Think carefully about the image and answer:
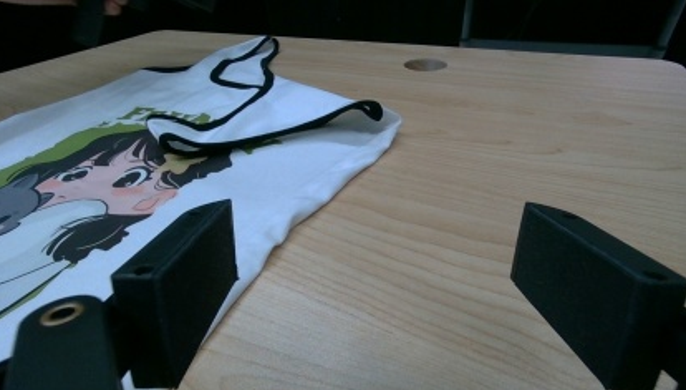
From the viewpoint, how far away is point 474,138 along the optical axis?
0.267 m

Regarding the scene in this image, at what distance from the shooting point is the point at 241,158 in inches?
10.18

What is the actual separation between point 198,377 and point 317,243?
8.0cm

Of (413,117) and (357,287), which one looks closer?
(357,287)

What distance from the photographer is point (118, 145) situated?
28.6cm

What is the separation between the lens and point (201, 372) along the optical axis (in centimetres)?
13.2

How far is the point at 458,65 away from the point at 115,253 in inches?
14.93

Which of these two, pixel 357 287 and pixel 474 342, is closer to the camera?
pixel 474 342

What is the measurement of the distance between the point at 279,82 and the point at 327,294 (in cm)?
25.6

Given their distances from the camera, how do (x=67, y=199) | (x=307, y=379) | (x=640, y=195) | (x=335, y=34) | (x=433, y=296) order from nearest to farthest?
(x=307, y=379) < (x=433, y=296) < (x=640, y=195) < (x=67, y=199) < (x=335, y=34)

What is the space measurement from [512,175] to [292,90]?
20.2 cm

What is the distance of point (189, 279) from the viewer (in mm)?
72

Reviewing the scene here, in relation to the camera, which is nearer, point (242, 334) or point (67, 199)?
point (242, 334)

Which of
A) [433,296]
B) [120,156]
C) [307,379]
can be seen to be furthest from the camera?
[120,156]

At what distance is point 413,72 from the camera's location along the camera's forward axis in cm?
40.0

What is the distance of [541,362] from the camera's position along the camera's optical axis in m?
0.128

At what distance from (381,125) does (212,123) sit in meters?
0.139

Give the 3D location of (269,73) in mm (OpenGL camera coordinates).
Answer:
(-77, 127, -376)

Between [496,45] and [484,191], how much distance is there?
1728 millimetres

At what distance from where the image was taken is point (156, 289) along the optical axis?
6.2cm

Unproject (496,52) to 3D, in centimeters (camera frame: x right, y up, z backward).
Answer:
(19.0, 17.6, -44.5)

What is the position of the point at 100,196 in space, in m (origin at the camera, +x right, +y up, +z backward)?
(-0.155, -0.001, -0.227)

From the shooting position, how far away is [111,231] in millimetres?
198
